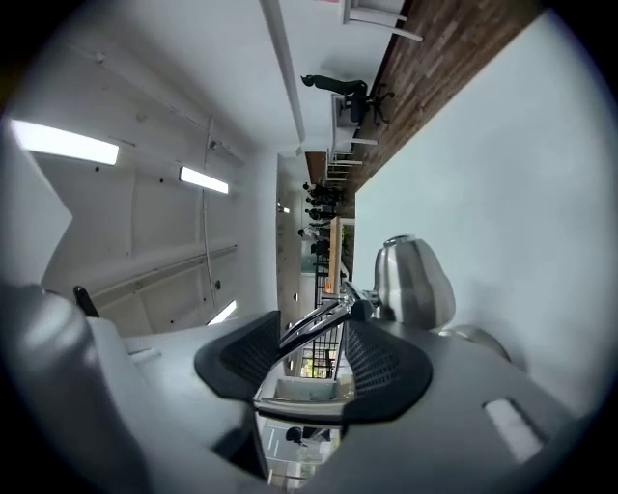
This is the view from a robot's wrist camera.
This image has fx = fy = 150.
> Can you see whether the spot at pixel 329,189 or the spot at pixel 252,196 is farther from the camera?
spot at pixel 329,189
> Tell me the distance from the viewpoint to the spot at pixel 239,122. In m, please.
2.26
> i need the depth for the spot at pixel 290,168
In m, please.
4.55
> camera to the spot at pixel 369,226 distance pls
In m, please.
0.52
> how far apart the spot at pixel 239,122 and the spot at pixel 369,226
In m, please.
3.41
